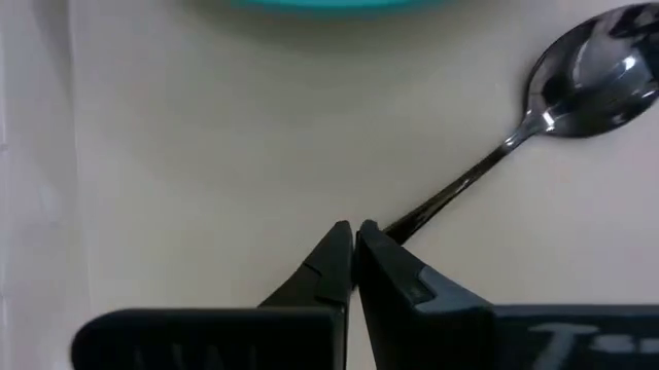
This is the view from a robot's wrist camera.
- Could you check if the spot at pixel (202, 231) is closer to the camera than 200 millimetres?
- yes
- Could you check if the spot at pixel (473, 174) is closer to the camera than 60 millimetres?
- no
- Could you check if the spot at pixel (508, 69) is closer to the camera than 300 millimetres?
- yes
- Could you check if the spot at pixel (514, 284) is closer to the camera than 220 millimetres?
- yes
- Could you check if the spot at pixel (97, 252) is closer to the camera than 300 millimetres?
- yes
